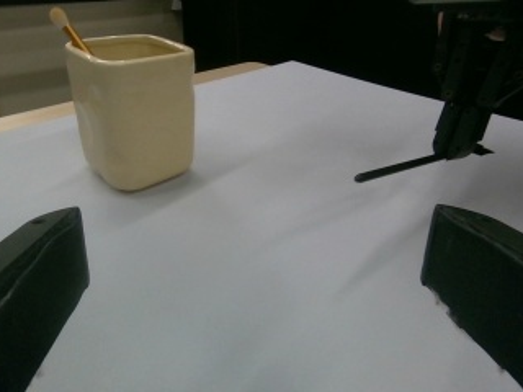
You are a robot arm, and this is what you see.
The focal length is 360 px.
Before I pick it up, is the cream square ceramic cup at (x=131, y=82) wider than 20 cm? No
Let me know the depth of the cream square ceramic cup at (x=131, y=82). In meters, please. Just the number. 0.246
